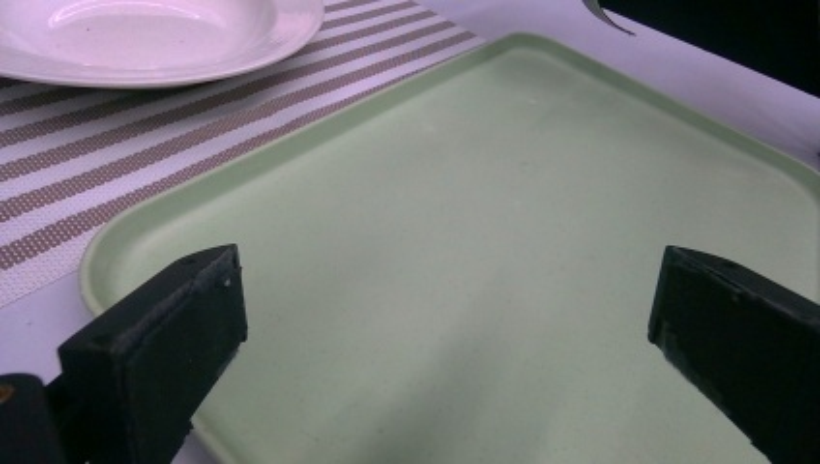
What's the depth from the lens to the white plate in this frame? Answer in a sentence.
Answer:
From the lens, the white plate is about 23.6 cm away.
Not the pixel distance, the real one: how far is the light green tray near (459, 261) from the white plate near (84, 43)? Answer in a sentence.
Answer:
The actual distance between the light green tray near (459, 261) and the white plate near (84, 43) is close to 24.4 cm.
